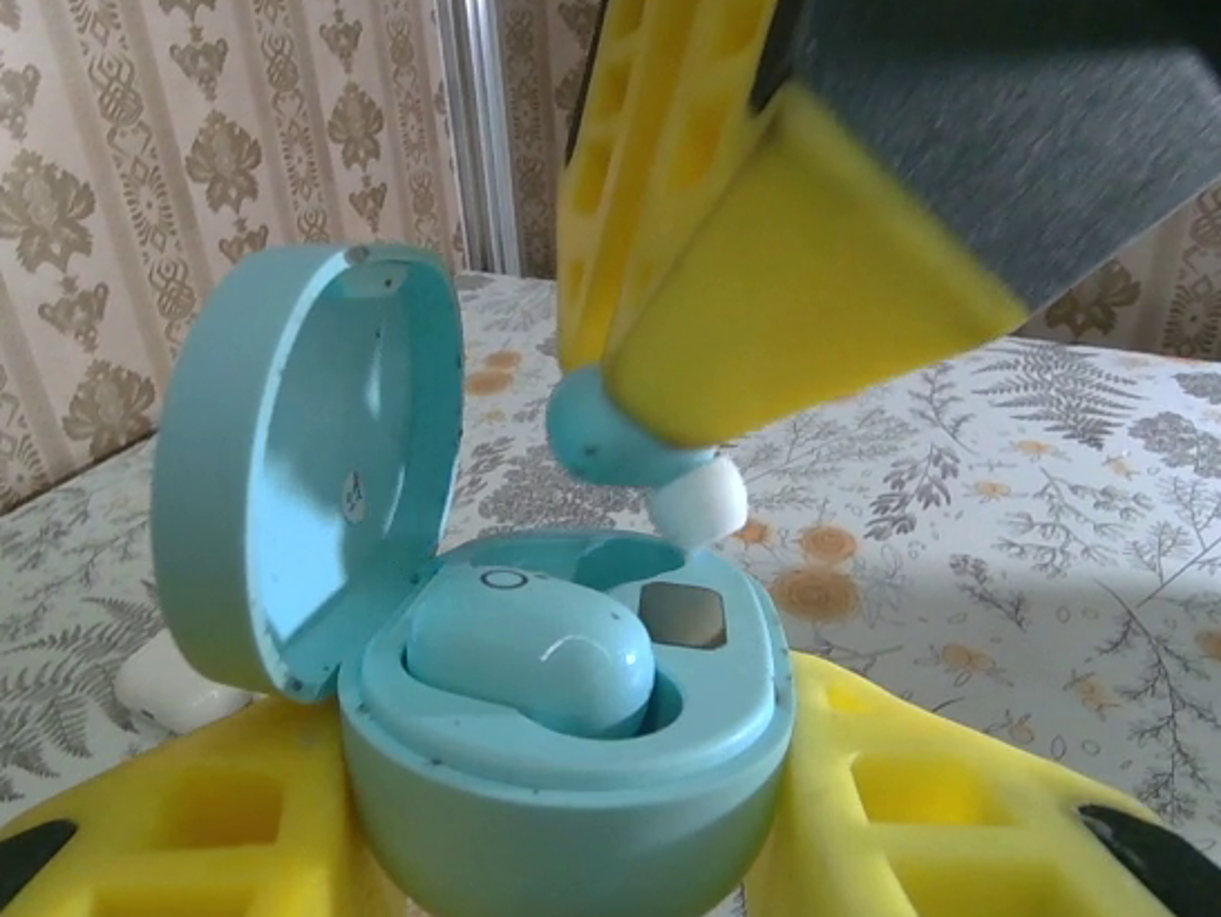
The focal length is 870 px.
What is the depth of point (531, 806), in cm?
5.8
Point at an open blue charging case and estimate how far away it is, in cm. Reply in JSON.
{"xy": [303, 475], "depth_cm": 8.3}
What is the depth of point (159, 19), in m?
0.574
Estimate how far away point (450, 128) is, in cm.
84.7
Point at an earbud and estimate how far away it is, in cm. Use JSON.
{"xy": [620, 446], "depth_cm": 10.0}
